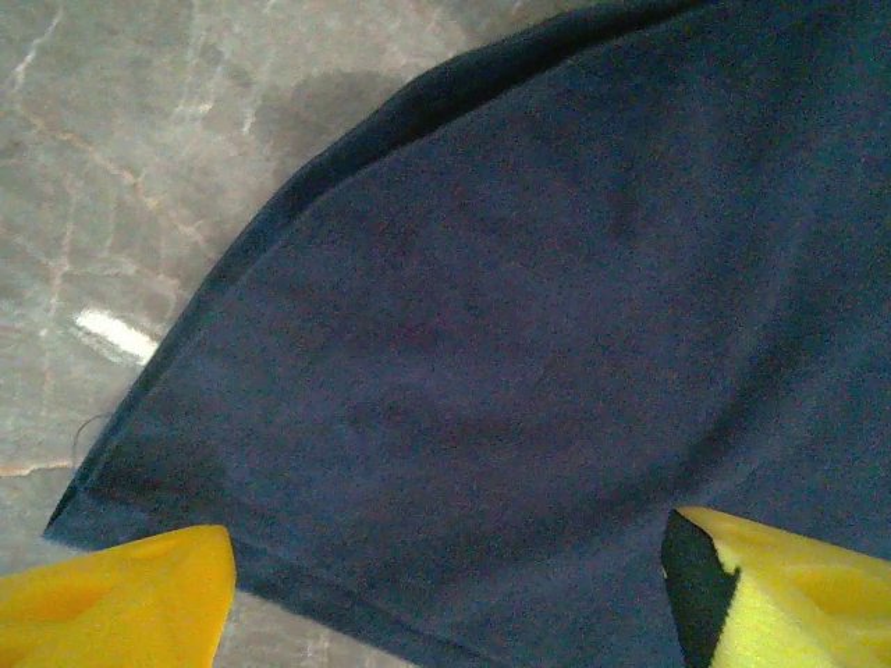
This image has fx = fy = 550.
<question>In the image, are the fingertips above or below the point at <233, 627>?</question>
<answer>above</answer>
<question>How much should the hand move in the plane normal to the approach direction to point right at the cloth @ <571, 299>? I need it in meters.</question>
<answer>0.030 meters to the right and 0.022 meters up</answer>
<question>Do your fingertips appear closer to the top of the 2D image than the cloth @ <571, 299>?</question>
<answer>no</answer>
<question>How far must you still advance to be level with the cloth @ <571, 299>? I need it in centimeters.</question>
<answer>5.5 centimeters</answer>
